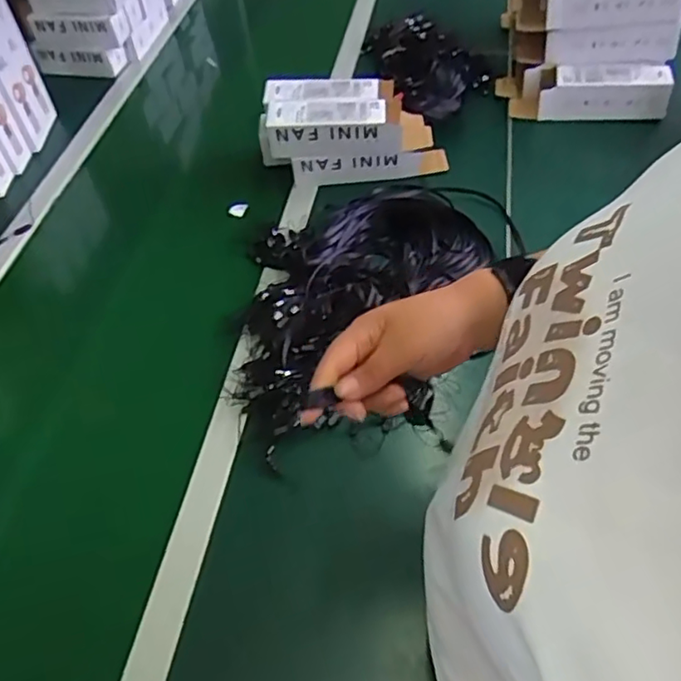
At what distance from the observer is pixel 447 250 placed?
33.83 inches

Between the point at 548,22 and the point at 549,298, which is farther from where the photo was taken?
the point at 548,22

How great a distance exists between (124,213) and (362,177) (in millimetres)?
664

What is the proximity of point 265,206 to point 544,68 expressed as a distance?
0.530 meters

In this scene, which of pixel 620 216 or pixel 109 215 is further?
pixel 109 215

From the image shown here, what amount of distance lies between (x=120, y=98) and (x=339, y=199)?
0.580 m

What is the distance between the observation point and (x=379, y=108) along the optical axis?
0.909m

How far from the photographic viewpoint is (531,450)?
0.249 meters

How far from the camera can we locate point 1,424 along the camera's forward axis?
1.191 m

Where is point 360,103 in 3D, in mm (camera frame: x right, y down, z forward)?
(29, -355, 923)

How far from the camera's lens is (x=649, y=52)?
1013 millimetres

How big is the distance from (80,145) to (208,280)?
0.376m

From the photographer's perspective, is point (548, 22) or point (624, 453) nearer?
point (624, 453)

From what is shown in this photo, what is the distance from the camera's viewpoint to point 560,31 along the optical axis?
1.005m

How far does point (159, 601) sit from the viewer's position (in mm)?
617

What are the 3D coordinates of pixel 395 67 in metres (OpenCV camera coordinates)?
(0.105, -0.520, 1.173)

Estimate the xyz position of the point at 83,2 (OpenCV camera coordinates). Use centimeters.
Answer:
(-49.2, -64.6, 117.8)

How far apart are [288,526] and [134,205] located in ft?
3.292

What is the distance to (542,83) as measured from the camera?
1.052 metres

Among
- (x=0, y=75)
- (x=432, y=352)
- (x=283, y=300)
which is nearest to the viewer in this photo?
(x=432, y=352)

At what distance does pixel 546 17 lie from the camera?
3.329 ft

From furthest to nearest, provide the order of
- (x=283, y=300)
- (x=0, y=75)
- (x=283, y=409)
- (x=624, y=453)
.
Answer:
1. (x=0, y=75)
2. (x=283, y=300)
3. (x=283, y=409)
4. (x=624, y=453)

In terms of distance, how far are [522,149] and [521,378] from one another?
89.0cm
